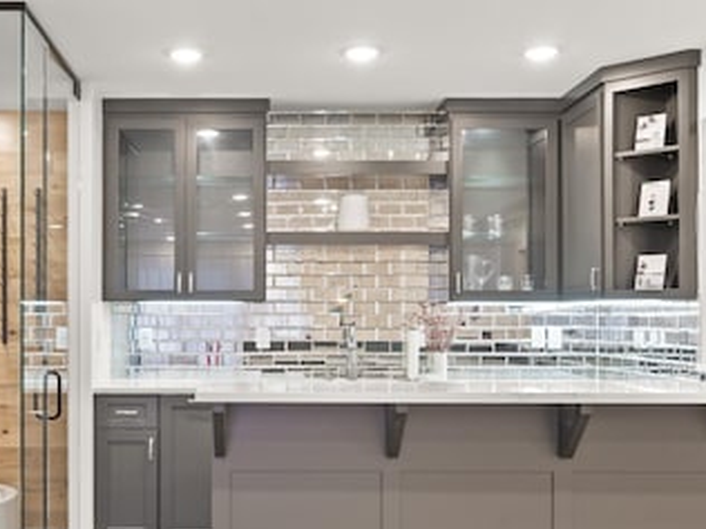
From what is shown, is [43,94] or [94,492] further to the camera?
[94,492]

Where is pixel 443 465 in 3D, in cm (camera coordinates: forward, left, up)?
(313, -30, -68)

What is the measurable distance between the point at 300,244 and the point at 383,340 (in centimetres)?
78

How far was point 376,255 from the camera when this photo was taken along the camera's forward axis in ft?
18.6

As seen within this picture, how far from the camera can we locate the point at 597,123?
493 cm

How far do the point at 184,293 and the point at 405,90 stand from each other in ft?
5.49

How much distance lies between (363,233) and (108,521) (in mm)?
2185

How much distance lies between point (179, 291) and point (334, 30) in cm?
180

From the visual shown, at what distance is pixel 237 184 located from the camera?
5.32 metres

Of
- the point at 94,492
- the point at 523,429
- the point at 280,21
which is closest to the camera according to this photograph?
the point at 523,429

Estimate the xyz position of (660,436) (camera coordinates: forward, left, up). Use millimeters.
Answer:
(3201, -1022, -582)

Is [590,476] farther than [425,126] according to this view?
No

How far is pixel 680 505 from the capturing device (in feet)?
10.5

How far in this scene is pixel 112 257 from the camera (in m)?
5.13

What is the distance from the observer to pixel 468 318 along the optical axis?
579 cm

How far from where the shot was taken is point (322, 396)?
116 inches

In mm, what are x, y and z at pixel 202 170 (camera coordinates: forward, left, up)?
(5283, 867, 535)

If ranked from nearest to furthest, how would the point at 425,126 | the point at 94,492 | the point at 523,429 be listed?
the point at 523,429 < the point at 94,492 < the point at 425,126

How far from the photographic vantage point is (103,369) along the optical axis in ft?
16.8

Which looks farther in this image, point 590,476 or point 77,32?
point 77,32

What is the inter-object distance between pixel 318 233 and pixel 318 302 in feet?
1.50

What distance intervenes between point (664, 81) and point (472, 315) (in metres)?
1.78

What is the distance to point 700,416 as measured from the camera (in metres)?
3.22
